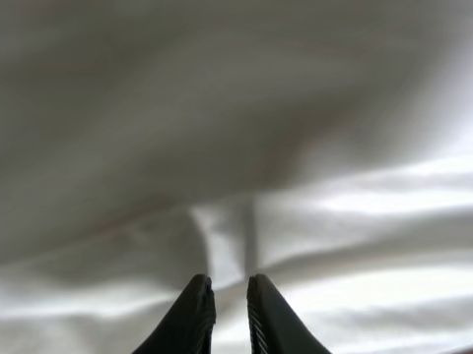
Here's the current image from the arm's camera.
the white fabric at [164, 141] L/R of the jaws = left
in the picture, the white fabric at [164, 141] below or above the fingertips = above
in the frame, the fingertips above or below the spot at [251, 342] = above
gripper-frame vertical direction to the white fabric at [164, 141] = up
